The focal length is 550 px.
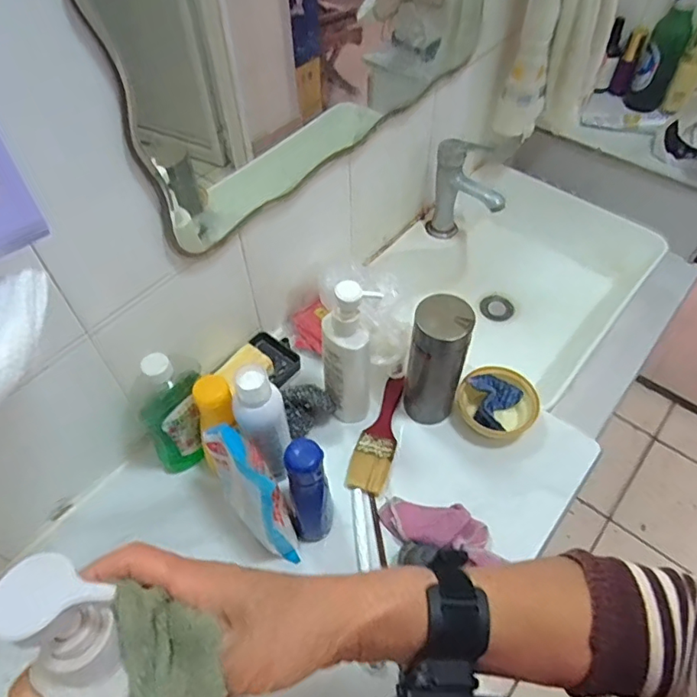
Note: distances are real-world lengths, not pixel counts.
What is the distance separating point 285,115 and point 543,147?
58.20 inches

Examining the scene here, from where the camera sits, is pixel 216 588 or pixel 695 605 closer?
pixel 216 588

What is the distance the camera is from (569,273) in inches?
40.70

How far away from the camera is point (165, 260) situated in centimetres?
56.7

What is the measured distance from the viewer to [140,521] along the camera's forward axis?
667 mm

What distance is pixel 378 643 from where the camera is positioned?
29.3cm

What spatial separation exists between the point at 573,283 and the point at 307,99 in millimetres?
2045

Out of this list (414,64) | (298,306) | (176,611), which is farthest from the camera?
(414,64)

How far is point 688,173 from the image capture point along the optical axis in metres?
1.05

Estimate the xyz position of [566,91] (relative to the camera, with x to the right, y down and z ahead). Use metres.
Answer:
(0.372, -0.438, 0.934)

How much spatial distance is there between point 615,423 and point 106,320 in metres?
1.52

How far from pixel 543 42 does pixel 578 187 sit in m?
0.40

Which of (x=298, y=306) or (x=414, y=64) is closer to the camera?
(x=298, y=306)

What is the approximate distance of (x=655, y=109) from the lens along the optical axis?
1.20 metres

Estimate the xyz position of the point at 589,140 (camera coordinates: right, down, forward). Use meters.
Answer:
(0.516, -0.445, 1.171)

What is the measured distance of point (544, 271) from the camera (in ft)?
3.45

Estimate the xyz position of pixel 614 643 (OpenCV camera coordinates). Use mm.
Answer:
(147, 164, 304)

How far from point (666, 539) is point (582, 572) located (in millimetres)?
1397

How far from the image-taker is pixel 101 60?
0.41 m

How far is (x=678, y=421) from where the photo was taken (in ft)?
5.50

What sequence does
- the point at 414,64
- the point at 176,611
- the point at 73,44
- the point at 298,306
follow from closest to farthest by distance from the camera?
the point at 176,611 < the point at 73,44 < the point at 298,306 < the point at 414,64

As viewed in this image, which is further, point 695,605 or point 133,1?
point 133,1

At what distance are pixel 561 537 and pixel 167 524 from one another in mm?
1263
